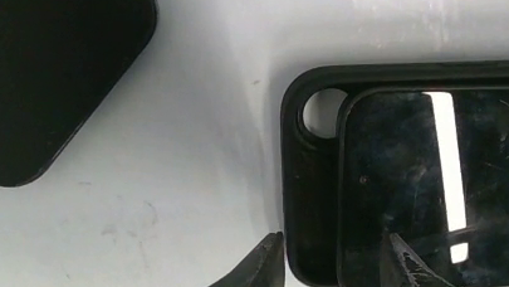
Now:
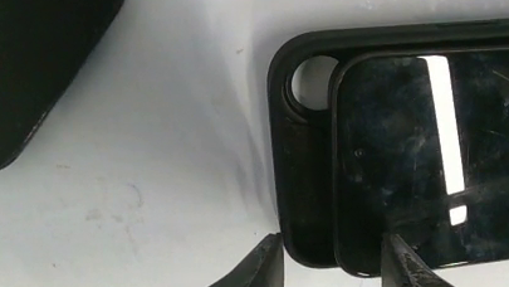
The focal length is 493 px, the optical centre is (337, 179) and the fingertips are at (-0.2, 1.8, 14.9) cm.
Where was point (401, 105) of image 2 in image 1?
[405, 136]
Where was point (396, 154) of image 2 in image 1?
[398, 182]
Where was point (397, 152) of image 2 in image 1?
[400, 180]
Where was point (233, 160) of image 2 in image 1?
[244, 184]
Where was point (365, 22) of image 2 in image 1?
[373, 59]
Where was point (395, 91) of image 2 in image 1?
[399, 123]
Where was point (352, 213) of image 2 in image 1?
[355, 237]
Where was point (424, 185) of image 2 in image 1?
[423, 212]
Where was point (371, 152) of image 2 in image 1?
[375, 180]
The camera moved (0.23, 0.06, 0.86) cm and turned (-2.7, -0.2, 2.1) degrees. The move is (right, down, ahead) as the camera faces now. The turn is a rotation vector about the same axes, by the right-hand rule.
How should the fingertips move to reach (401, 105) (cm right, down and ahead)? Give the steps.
In image 1: (405, 136)
Lens distortion: small
Corrected for the turn = (405, 136) rotated by (2.7, 0.2, -2.1) degrees = (405, 110)
Disparity in y = 110 - 105 = 5 px, too small to triangulate
Estimated depth ≈ 13.6 cm
Right of the camera = (x - centre x) * depth / focal length = (401 - 337) * 13.6 / 493 = 1.8 cm
Down from the camera = (y - centre y) * depth / focal length = (105 - 179) * 13.6 / 493 = -2.0 cm
From the fingertips = (right, down, depth) - fingertips = (1.8, -2.0, 13.6) - (-0.2, 1.8, 14.9) = (2.0, -3.8, -1.3) cm
Would closing now pinch that exact spot? no
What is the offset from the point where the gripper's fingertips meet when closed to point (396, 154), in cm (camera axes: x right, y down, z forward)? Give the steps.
In image 1: (398, 182)
Lens distortion: small
Corrected for the turn = (398, 182) rotated by (2.7, 0.2, -2.1) degrees = (399, 156)
Disparity in x = 399 - 396 = 3 px, too small to triangulate
Estimated depth ≈ 14.2 cm
Right of the camera = (x - centre x) * depth / focal length = (396 - 337) * 14.2 / 493 = 1.7 cm
Down from the camera = (y - centre y) * depth / focal length = (154 - 179) * 14.2 / 493 = -0.7 cm
From the fingertips = (right, down, depth) - fingertips = (1.7, -0.7, 14.2) - (-0.2, 1.8, 14.9) = (1.9, -2.5, -0.7) cm
Would closing now pinch that exact spot? no
